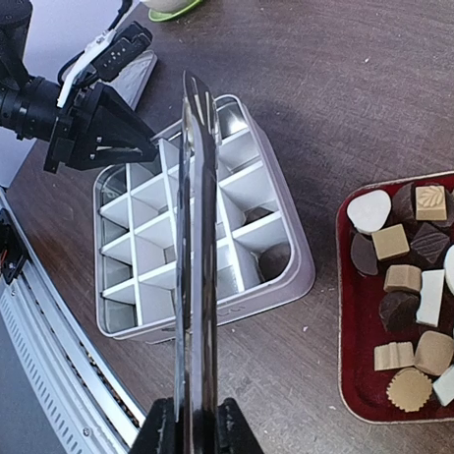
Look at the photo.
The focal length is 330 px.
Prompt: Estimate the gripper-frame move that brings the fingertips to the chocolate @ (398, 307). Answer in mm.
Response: 128 mm to the right, then 26 mm down, then 81 mm forward

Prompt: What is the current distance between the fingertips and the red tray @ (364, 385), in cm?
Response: 16.2 cm

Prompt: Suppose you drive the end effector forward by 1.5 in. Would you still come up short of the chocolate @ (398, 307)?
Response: yes

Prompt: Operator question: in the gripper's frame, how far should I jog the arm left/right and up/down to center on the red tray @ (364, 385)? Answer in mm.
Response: 117 mm to the right, then 86 mm down

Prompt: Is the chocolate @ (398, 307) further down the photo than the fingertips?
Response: no

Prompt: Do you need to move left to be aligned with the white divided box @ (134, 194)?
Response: yes

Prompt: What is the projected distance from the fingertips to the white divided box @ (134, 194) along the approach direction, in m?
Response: 0.240 m

